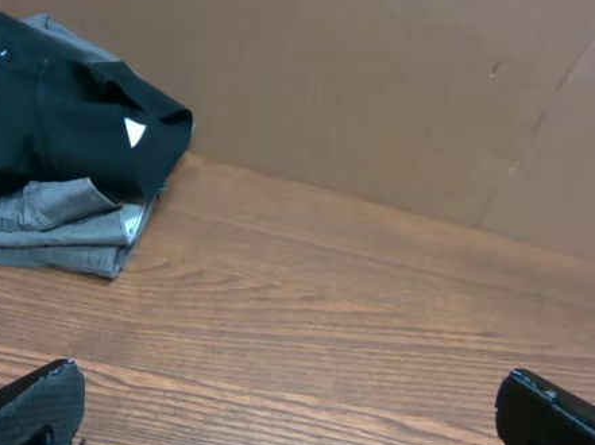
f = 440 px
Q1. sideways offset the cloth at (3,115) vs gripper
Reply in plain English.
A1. The TCP must translate sideways to align with the cloth at (3,115), by 0.222 meters left.

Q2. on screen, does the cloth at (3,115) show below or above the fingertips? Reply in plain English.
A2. In the image, the cloth at (3,115) is above the fingertips.

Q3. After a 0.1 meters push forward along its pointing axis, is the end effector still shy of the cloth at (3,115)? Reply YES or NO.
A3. YES.

